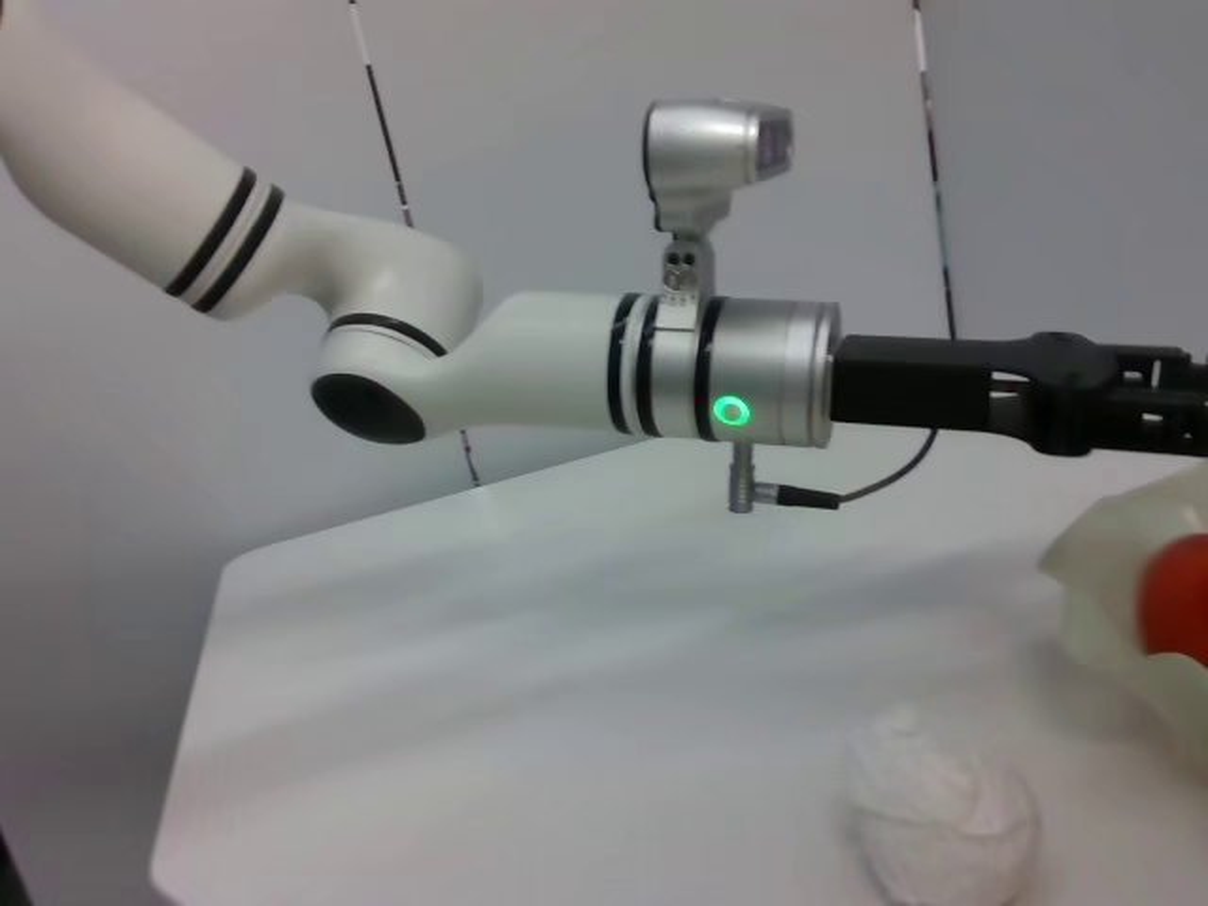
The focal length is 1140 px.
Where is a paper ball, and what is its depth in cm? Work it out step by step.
Location: (942, 814)
Opposite edges: (850, 807), (1035, 807)
Size in pixels = 1035 - 850 = 185 px
Physical size: about 5.9 cm
Depth = focal length * physical size / size in pixels = 1140 * 5.9 / 185 = 36.4 cm
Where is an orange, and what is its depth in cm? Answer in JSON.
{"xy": [1180, 595], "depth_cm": 42.2}
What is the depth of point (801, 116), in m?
0.852
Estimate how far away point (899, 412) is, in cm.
43.4
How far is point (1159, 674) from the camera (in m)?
0.376
